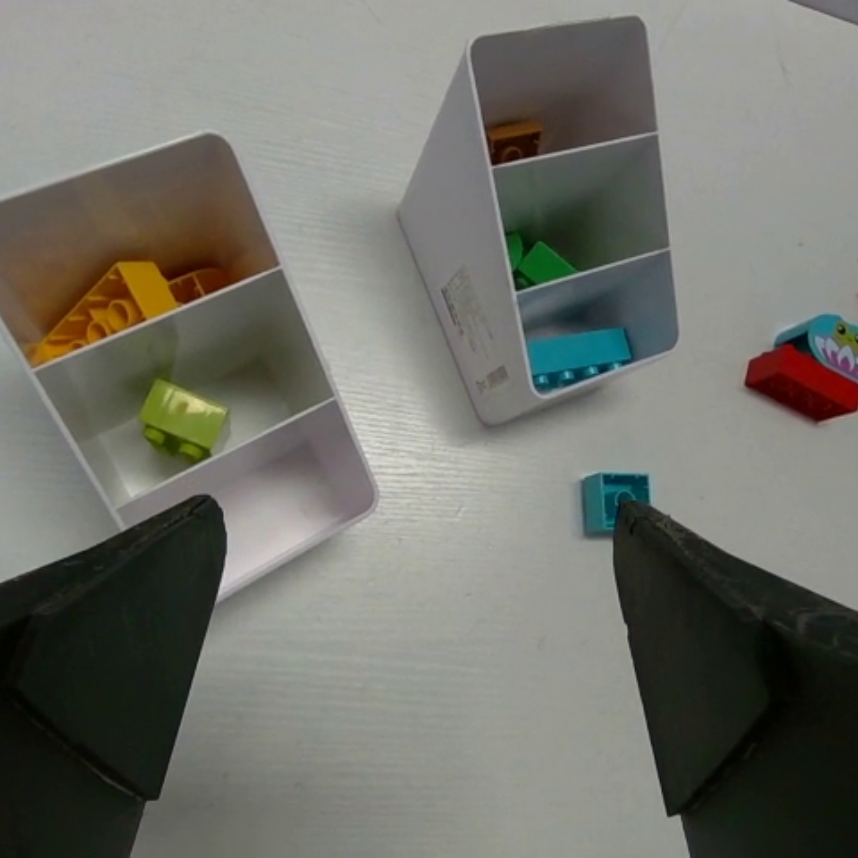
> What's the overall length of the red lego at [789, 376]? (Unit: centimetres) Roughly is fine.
7
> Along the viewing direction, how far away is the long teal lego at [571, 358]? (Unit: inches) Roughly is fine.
15
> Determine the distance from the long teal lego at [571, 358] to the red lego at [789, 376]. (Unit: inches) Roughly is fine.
6
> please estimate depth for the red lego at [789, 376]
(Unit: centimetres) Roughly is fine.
43
